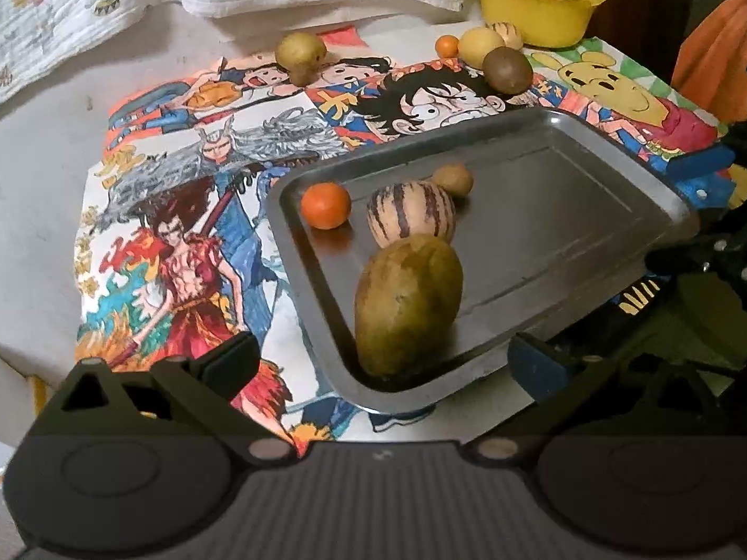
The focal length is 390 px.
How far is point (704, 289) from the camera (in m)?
0.22
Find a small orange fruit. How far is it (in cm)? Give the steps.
Location: (326, 202)
Endpoints: (300, 206), (350, 206)
Span in pixels = 350 − 300 = 50 px
Actual span ≈ 3.4 cm
Distance = focal length × actual span / span in pixels = 390 × 3.4 / 50 = 26.5 cm
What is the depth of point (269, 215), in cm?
26.7
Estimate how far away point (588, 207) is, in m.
0.28
